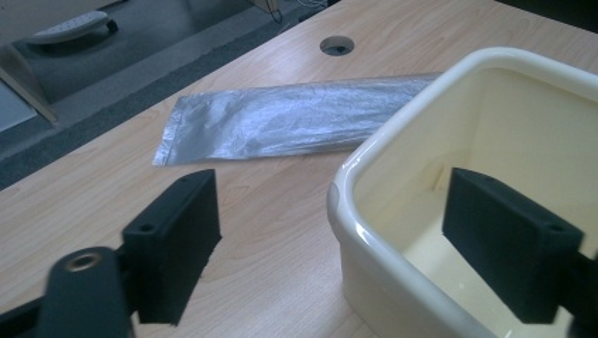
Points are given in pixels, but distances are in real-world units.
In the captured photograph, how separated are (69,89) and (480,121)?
1683 millimetres

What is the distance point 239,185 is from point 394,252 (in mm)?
220

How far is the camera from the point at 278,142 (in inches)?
13.12

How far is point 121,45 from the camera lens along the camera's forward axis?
1.542 m

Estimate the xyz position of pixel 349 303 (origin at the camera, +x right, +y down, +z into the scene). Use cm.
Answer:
(3.9, 10.7, 24.1)

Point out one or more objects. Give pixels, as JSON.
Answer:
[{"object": "bin", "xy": [397, 244]}]

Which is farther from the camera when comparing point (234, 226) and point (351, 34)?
point (351, 34)

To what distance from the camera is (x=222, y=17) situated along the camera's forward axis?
1631 millimetres

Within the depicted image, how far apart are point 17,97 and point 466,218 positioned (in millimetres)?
1529

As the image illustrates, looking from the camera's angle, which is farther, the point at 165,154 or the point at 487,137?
the point at 165,154

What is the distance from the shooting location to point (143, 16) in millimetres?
1690

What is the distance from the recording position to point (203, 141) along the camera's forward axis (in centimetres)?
34.7

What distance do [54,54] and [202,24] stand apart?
753 mm

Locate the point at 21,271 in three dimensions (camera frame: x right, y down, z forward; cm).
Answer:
(-25.3, 9.3, 27.7)

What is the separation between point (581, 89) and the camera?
0.525 ft

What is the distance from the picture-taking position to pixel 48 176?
13.28 inches

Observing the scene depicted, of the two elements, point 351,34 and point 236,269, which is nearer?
point 236,269

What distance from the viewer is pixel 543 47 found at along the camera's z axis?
15.76 inches
